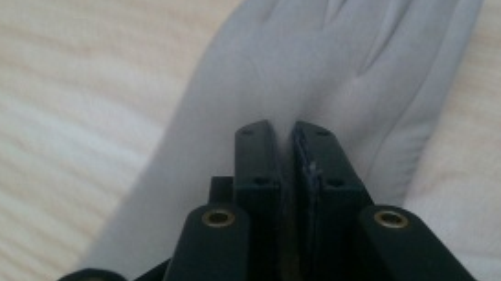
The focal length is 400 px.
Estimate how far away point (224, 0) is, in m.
0.165
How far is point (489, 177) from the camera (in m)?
0.125
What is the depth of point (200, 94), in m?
0.120
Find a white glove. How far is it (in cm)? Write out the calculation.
Position in the image: (334, 52)
Opposite edges: (204, 58), (410, 179)
Size in the image = √((410 − 204)² + (179 − 58)²) = 239 px
True size ≈ 7.4 cm
Depth = focal length × true size ÷ size in the image = 400 × 7.4 ÷ 239 = 12.4 cm
